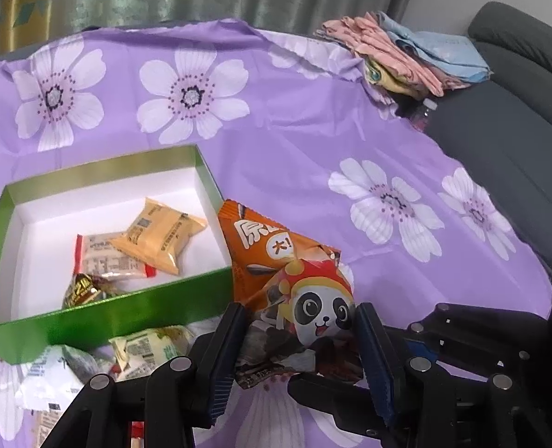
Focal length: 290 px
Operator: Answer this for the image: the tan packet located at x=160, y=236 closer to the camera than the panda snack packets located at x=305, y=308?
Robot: No.
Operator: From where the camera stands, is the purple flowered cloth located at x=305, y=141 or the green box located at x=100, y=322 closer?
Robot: The green box.
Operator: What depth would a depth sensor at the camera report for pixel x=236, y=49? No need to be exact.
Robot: 21 inches.
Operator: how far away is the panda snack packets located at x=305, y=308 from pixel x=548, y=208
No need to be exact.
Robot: 29 inches.
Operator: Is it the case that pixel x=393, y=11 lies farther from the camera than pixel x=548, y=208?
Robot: Yes.
